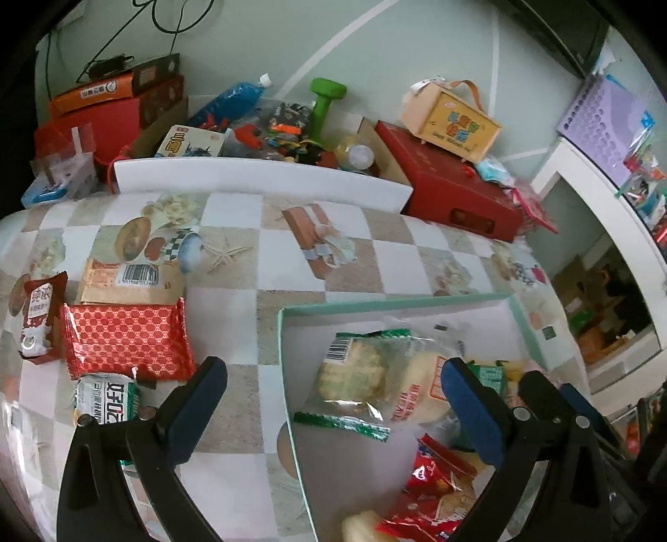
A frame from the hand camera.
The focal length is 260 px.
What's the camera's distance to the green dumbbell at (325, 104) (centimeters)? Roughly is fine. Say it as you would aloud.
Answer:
Forty-three centimetres
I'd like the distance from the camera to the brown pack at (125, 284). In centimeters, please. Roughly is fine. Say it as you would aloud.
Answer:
Fourteen centimetres
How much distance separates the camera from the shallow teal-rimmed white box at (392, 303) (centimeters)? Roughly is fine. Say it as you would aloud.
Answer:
Twenty-two centimetres
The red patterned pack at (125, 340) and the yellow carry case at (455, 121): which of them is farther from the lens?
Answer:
The yellow carry case
